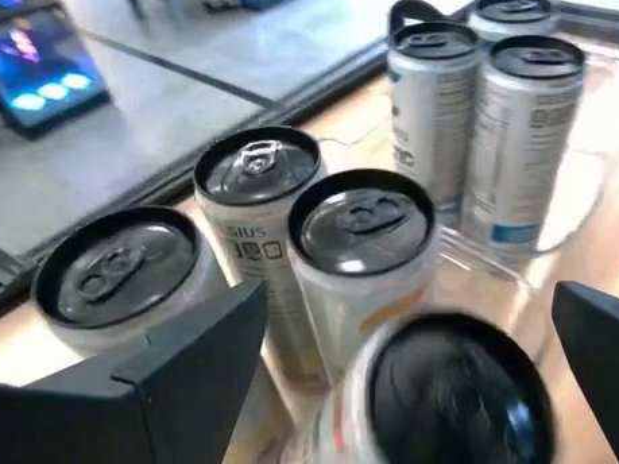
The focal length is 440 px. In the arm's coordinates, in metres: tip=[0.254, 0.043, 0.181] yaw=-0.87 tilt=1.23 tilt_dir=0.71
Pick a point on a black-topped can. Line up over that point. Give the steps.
Black-topped can: at (455, 382)
Where the gripper would land: (408, 357)
Gap right in the picture ≈ 0.013 m
Gap up in the picture ≈ -0.005 m
Picture right, in the arm's axes = (cos(yaw), sin(yaw)) = (cos(-0.87), sin(-0.87)) = (0.645, -0.764)
Picture up, in the arm's axes = (-sin(yaw), cos(yaw)) = (0.764, 0.645)
Move = gap right × picture right + gap up × picture up = 0.013 × (0.645, -0.764) + (-0.005) × (0.764, 0.645) = (0.005, -0.013) m
New position = tip + move = (0.254, 0.043) + (0.005, -0.013) = (0.259, 0.030) m
Length of the move = √(0.005² + (-0.013)²) = 0.014 m
Lined up to begin with (within 0.02 m)? 0.014 < 0.02, so yes
